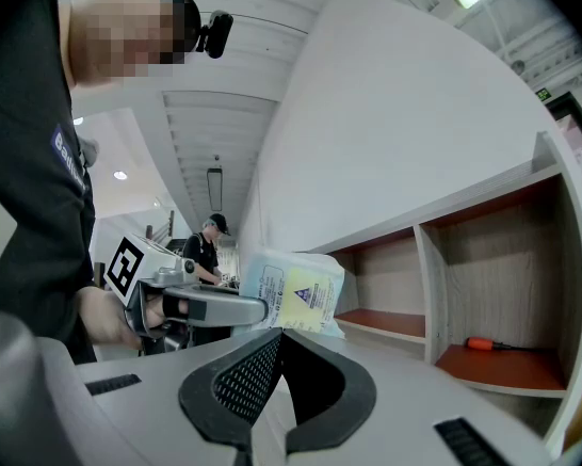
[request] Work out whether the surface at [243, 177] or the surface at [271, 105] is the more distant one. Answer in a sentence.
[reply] Of the surface at [243, 177] and the surface at [271, 105], the one sitting further away is the surface at [243, 177].
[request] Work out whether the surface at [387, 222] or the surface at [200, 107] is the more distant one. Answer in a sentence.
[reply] Of the surface at [387, 222] and the surface at [200, 107], the one sitting further away is the surface at [200, 107].
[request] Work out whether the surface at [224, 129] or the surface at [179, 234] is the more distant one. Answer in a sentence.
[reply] Of the surface at [224, 129] and the surface at [179, 234], the one sitting further away is the surface at [179, 234].
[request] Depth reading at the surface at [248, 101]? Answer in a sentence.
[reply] The camera sees the surface at [248, 101] at a depth of 135cm.
